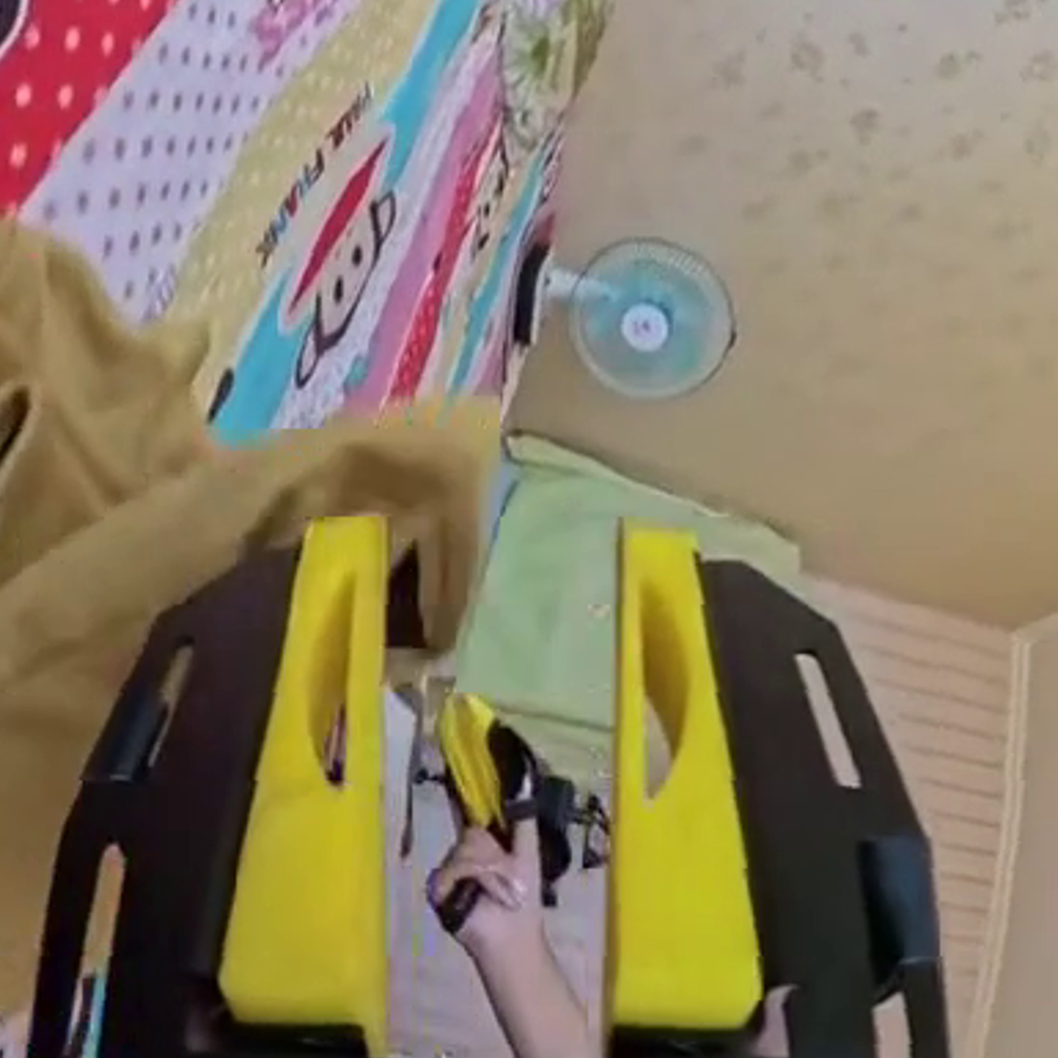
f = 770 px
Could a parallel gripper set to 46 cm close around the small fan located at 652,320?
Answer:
Yes
